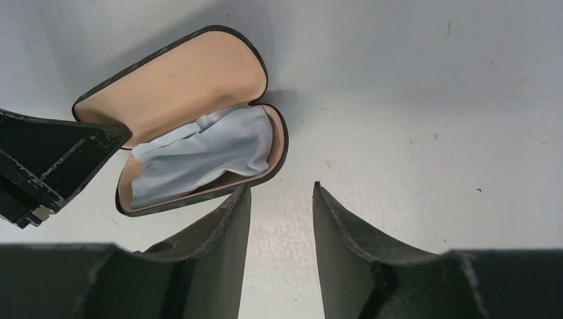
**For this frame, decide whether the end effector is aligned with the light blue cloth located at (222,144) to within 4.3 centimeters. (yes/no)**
No

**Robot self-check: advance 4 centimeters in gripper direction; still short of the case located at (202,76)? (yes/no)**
Yes

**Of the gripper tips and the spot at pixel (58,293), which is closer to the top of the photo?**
The gripper tips

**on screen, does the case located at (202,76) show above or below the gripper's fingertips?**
Above

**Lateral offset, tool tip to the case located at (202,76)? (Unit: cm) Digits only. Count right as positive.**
-5.6

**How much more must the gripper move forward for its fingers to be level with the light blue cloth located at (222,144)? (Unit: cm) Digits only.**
6.3

